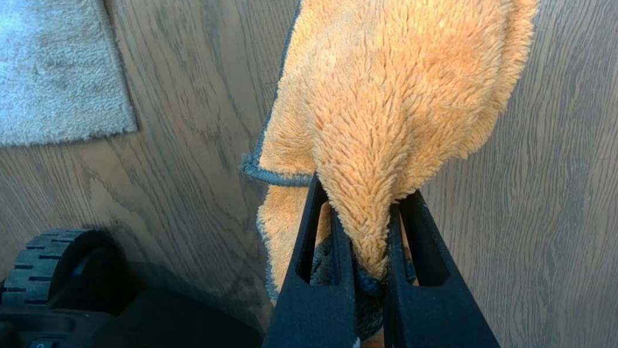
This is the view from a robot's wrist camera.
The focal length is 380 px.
Is the distance from the camera to the spot at (13, 256) greater than the distance to the spot at (578, 175)?
Yep
Would you say the spot at (51, 321) sits under 10 inches away from the camera?
Nope
Distance between the spot at (191, 222) and the spot at (51, 321) please
Give it in inches. Round it. Use a full sentence.
Going straight from the spot at (191, 222) to the spot at (51, 321) covers 7 inches.
Please tell me the depth of the spot at (173, 280) as seen from the camera. Give it in inches. Round it. Use a full sentence.
The camera is separated from the spot at (173, 280) by 22 inches.
how far away is the spot at (32, 221) from the spot at (173, 280)
Give it in inches. Round it. Use a full sentence.
The vector from the spot at (173, 280) to the spot at (32, 221) has a length of 8 inches.
How long would a straight line from the spot at (13, 256) to the spot at (578, 175) be, in inches? Round it. Use a full sentence.
As the crow flies, the spot at (13, 256) to the spot at (578, 175) is 31 inches.
Please tell me the depth of the spot at (191, 222) as seen from the camera. Give it in inches. Round it. Use a full sentence.
In this image, the depth of the spot at (191, 222) is roughly 20 inches.
